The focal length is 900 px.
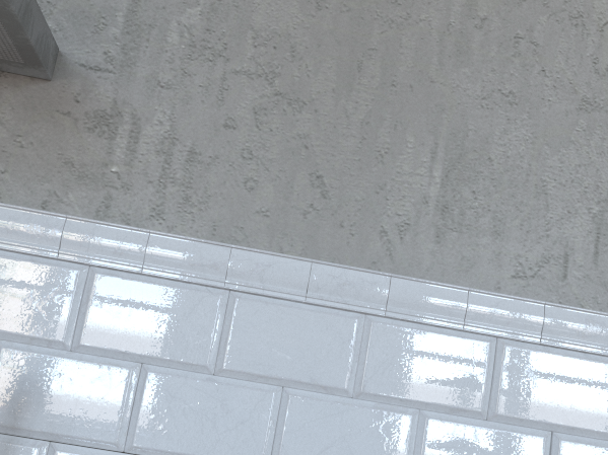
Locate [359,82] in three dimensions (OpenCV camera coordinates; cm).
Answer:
(9, -22, 137)

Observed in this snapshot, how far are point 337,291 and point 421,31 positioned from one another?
1.44ft

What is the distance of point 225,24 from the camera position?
4.53 ft

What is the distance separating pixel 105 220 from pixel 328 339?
1.18ft

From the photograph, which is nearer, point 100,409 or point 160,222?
point 100,409

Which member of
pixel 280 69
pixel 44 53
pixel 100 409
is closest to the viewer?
pixel 100 409

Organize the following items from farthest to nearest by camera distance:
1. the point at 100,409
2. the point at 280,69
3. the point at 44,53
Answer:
the point at 280,69 > the point at 44,53 > the point at 100,409

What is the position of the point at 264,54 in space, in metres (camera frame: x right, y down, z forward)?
(-0.06, -0.26, 1.37)

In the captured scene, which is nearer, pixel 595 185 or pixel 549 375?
pixel 549 375

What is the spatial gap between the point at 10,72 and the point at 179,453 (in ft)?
1.97

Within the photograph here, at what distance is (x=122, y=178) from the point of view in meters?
1.31

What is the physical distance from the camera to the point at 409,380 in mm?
1222

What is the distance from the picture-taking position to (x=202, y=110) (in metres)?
1.35

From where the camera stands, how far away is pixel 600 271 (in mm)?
1322

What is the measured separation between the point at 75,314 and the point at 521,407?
62 cm

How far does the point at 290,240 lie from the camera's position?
4.28 ft

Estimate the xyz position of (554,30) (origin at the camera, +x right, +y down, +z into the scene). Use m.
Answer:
(0.40, -0.31, 1.41)

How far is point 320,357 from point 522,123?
48 centimetres

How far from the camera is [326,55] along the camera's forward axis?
138 centimetres

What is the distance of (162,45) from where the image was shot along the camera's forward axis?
4.48 feet

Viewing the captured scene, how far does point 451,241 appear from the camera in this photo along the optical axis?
1320mm

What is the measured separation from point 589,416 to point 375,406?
1.00 ft
